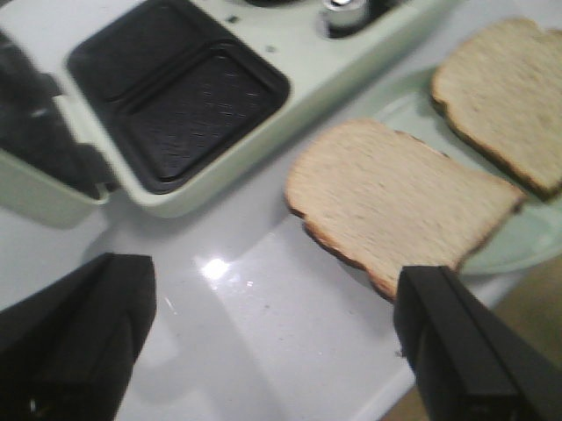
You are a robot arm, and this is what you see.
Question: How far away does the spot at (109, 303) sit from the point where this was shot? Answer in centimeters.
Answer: 8.8 cm

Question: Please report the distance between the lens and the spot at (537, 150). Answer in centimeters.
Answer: 28.7 cm

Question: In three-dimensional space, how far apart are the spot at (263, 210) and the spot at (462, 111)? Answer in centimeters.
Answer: 16.9 cm

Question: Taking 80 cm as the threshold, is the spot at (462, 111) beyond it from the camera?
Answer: nope

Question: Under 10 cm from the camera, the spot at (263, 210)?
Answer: nope

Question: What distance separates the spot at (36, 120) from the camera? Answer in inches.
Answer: 12.0 in

